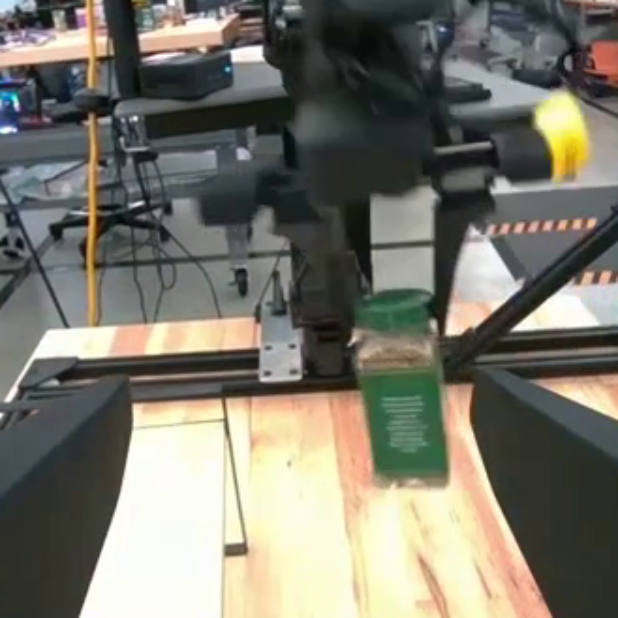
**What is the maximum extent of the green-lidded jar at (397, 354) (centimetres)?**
10.8 cm.

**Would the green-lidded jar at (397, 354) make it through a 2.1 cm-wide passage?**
No.

